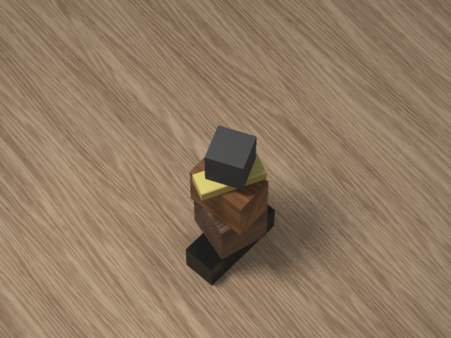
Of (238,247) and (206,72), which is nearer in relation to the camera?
(238,247)

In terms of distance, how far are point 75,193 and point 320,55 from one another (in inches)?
12.13

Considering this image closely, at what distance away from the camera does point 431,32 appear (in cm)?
160.9

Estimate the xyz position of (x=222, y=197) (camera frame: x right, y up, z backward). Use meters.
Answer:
(-0.003, -0.026, -1.349)

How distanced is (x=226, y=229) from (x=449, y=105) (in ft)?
1.042

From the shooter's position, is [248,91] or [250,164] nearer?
[250,164]

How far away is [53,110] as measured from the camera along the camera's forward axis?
1.555 meters

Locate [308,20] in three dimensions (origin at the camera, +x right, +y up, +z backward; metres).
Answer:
(0.091, 0.163, -1.618)

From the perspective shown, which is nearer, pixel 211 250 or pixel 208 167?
pixel 208 167

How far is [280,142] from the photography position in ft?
5.031

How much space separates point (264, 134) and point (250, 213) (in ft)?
0.625

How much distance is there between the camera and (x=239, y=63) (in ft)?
5.207

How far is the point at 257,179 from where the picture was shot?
135.1cm

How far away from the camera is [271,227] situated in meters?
1.477

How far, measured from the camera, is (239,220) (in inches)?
53.49

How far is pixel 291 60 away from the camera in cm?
158.9
